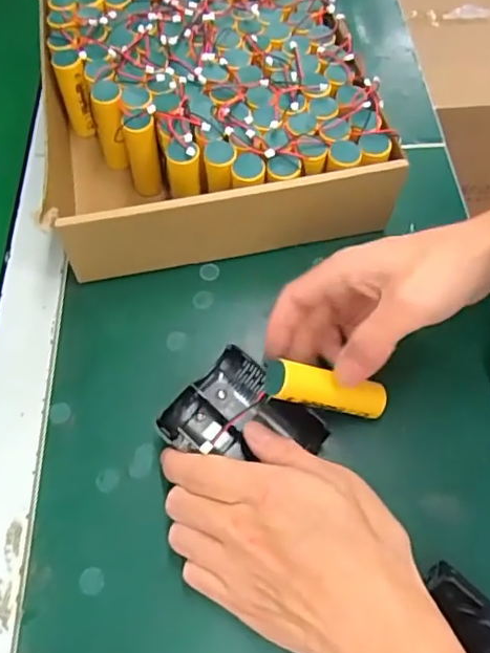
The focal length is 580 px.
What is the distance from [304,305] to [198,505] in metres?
0.126

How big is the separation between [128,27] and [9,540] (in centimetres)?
35.6

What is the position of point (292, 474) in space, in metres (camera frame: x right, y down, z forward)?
(0.023, 0.071, 0.299)

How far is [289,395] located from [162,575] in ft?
0.384

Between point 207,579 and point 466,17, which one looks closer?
point 207,579

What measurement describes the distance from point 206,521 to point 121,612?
70 millimetres

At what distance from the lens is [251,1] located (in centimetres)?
43.2

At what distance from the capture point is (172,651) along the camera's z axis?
1.038 ft

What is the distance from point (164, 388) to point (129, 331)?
0.151 feet

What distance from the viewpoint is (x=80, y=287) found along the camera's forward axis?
0.403 metres

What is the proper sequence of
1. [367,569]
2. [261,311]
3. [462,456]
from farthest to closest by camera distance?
1. [261,311]
2. [462,456]
3. [367,569]

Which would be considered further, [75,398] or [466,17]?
[466,17]

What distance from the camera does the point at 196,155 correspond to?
1.194 ft

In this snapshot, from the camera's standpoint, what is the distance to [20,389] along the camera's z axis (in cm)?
36.9

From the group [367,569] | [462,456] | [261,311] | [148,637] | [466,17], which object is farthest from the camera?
[466,17]

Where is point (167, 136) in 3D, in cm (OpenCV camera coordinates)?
(-5.1, -12.6, 37.2)

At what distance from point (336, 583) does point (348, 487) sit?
0.140 ft

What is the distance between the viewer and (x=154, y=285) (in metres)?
0.408

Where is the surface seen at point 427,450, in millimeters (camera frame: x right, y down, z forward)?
(107, 71, 356)

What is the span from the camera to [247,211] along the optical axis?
36.6 cm

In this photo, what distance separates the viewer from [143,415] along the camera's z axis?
36.9 cm

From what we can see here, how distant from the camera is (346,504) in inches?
11.41

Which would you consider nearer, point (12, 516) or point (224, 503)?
point (224, 503)
